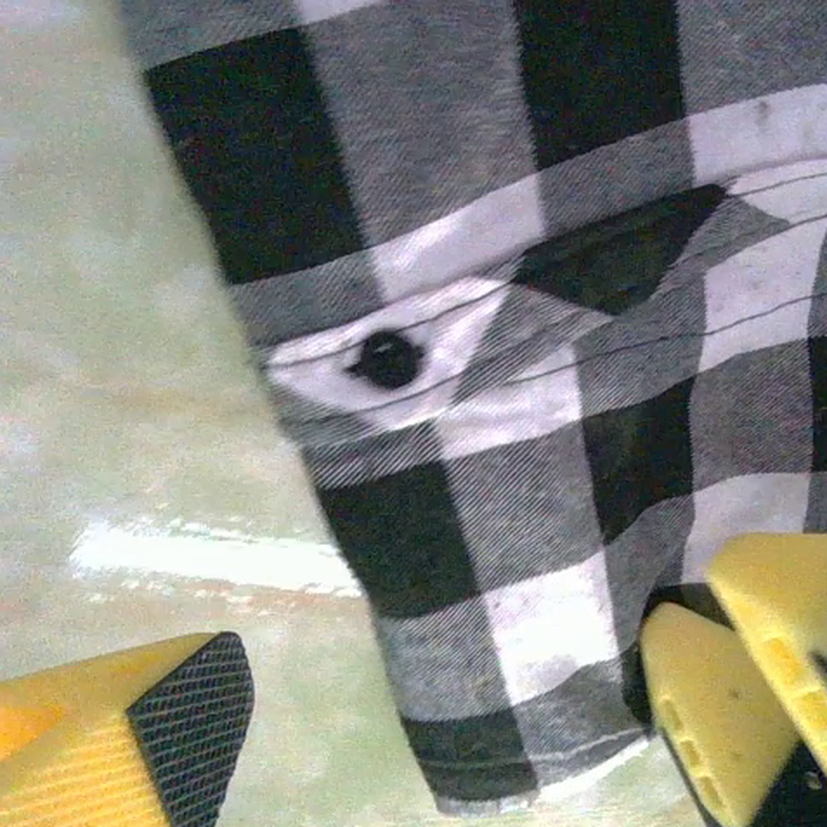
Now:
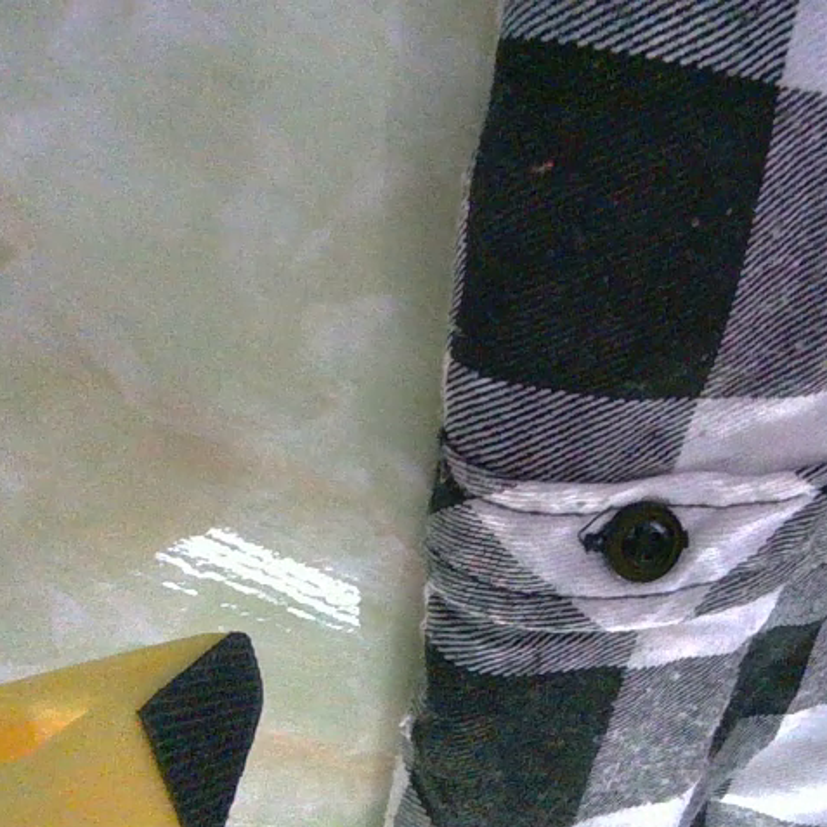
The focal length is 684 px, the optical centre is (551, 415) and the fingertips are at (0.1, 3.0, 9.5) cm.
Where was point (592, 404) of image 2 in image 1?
[295, 277]
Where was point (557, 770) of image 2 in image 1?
[435, 550]
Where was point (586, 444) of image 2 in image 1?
[310, 305]
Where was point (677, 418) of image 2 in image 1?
[360, 266]
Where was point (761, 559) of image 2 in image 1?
[489, 346]
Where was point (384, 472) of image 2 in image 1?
[254, 383]
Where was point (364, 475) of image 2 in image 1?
[245, 390]
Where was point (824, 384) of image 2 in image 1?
[453, 205]
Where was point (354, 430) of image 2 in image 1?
[221, 360]
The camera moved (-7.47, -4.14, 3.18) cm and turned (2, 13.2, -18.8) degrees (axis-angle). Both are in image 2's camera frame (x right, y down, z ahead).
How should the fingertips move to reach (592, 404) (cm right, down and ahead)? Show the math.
Match in image 1: (295, 277)
Lens distortion: small
Without the rotation = (295, 277) rotated by (-2, -13.2, 18.8) degrees = (165, 177)
Disparity in x = 165 - 592 = -427 px
Pixels from centre = 165 - 551 = -386 px
Depth = (focal length × move right - pixels from centre × move ahead) / disparity = (684 × (-7.47) - (-386) × 3.18) / (-427) = (-5109.48 - (-1227.48)) / (-427) = -3882 / (-427) = 9.1 cm
Right of the camera = (x - centre x) × depth / focal length = (592 - 551) × 9.1 / 684 = 0.5 cm
Down from the camera = (y - centre y) × depth / focal length = (404 - 415) × 9.1 / 684 = -0.1 cm
Offset = (right, down, depth) - fingertips = (0.5, -0.1, 9.1) - (0.1, 3.0, 9.5) = (0.4, -3.1, -0.4) cm
Would the fingertips close on that exact spot? no
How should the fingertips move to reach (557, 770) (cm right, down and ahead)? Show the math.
Match in image 1: (435, 550)
Lens distortion: small
Without the rotation = (435, 550) rotated by (-2, -13.2, 18.8) degrees = (218, 510)
Disparity in x = 218 - 557 = -339 px
Pixels from centre = 218 - 551 = -333 px
Depth = (focal length × move right - pixels from centre × move ahead) / disparity = (684 × (-7.47) - (-333) × 3.18) / (-339) = (-5109.48 - (-1058.94)) / (-339) = -4050.54 / (-339) = 11.9 cm
Right of the camera = (x - centre x) × depth / focal length = (557 - 551) × 11.9 / 684 = 0.1 cm
Down from the camera = (y - centre y) × depth / focal length = (770 - 415) × 11.9 / 684 = 6.2 cm
Offset = (right, down, depth) - fingertips = (0.1, 6.2, 11.9) - (0.1, 3.0, 9.5) = (0.0, 3.2, 2.4) cm
Would the fingertips close on that exact spot? no
